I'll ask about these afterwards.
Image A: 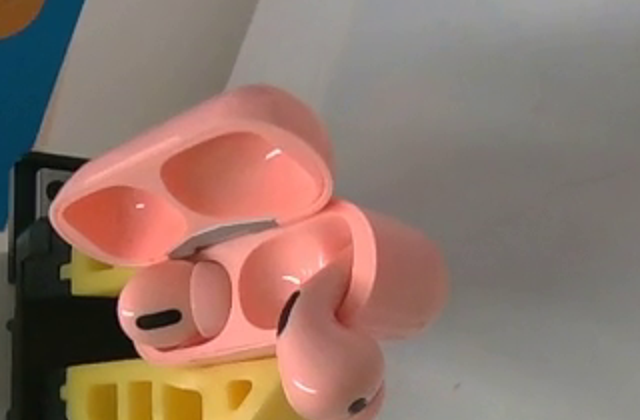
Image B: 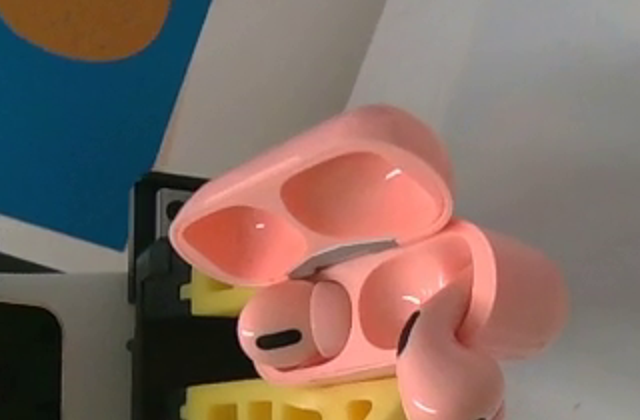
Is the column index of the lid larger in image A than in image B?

no

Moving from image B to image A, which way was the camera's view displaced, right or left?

right

